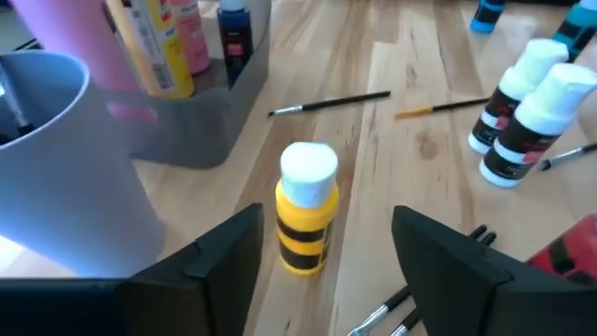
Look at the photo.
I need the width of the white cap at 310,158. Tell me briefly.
Probably around 2.5 centimeters.
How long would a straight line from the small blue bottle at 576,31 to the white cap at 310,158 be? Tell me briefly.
Somewhere around 37.6 centimeters.
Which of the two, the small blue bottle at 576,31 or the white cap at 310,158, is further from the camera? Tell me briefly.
I'd go with the small blue bottle.
